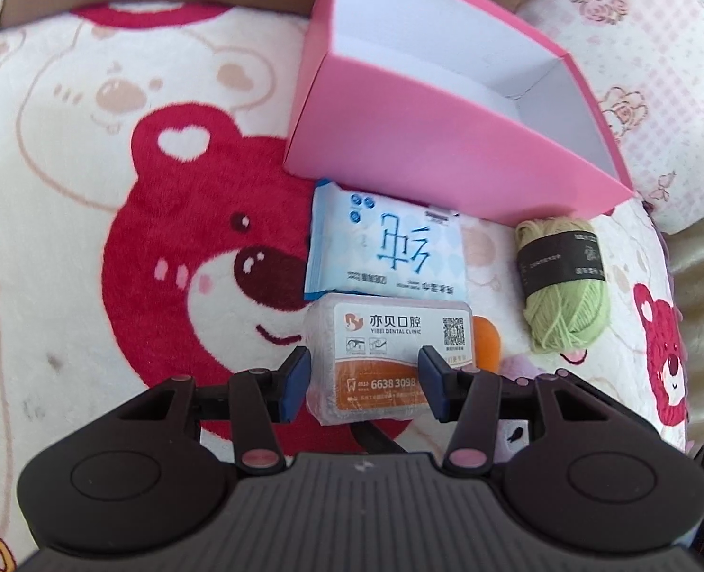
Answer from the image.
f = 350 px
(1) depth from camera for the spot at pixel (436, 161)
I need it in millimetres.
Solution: Around 215 millimetres
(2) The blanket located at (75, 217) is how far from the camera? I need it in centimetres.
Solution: Around 16.8 centimetres
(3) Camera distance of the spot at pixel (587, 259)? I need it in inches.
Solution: Around 9.5 inches
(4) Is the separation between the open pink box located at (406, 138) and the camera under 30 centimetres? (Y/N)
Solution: Y
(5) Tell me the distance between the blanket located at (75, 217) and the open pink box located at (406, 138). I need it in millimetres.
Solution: Around 211 millimetres
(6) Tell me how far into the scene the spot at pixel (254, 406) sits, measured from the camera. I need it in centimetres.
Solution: Around 8.4 centimetres
